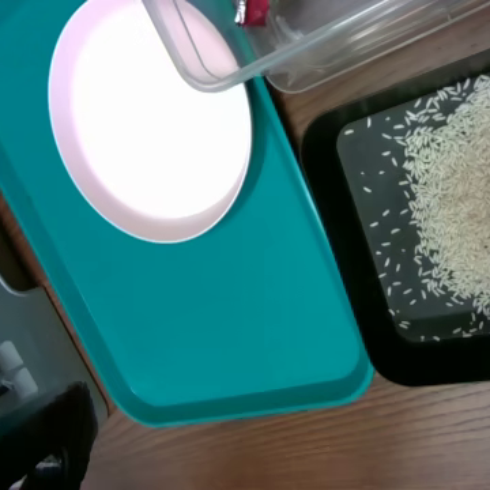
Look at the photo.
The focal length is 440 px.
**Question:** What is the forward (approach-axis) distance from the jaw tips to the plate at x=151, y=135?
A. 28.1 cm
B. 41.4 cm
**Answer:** A. 28.1 cm

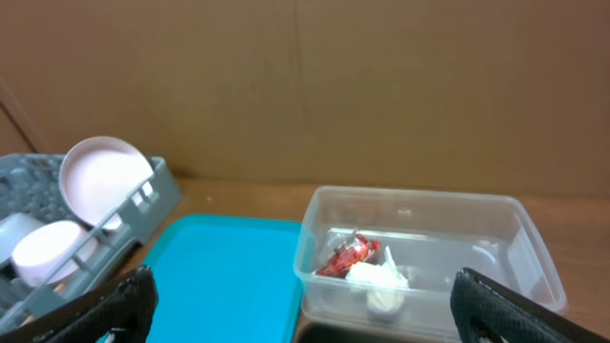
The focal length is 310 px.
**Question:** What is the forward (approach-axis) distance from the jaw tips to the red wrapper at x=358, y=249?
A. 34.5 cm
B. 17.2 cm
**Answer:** A. 34.5 cm

